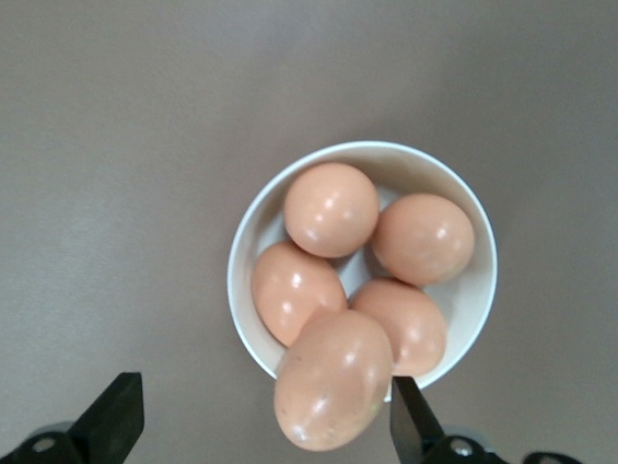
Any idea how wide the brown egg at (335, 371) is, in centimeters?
Looks like 5.7 centimeters.
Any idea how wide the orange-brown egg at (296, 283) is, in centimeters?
Looks like 3.9 centimeters.
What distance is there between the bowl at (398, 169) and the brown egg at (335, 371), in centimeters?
I get 9.2 centimeters.
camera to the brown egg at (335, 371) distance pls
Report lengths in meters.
0.166 meters.
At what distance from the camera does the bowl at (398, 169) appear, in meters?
About 0.191 meters.
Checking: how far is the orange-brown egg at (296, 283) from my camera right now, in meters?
Roughly 0.187 meters from the viewpoint.
